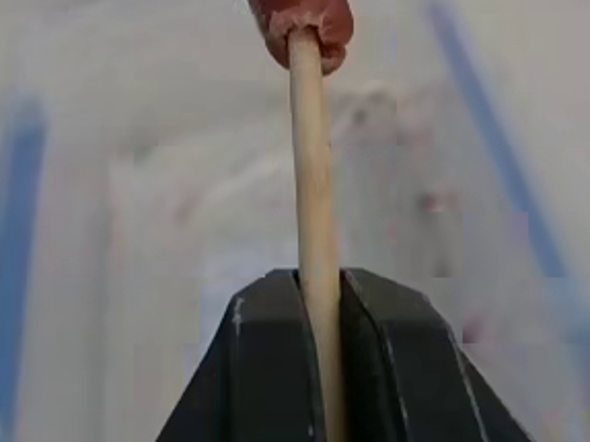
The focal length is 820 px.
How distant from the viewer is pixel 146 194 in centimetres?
30.1

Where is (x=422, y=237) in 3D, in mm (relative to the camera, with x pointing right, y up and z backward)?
(40, -5, -261)

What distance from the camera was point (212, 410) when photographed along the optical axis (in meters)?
0.070

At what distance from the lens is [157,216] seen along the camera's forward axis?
29.3 centimetres

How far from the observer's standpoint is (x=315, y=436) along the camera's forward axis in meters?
0.064

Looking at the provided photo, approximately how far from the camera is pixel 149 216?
29.3 centimetres

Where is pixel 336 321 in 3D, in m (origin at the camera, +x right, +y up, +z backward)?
(0.004, -0.011, -0.087)

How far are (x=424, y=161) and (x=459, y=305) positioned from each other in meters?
0.065

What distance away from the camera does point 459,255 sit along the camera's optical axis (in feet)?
0.828

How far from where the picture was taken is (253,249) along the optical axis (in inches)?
10.82

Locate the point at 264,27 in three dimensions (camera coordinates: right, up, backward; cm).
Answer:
(-0.5, 3.2, -13.4)

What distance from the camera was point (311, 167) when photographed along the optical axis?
110 millimetres

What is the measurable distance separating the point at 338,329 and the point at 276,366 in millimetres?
17

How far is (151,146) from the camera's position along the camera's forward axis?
1.034ft

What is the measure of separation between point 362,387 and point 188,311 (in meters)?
0.195
